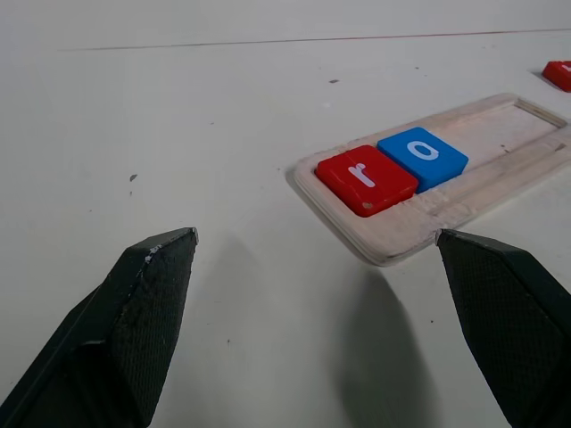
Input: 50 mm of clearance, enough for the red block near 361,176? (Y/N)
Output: Y
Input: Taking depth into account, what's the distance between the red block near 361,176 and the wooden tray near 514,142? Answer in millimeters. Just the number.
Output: 107
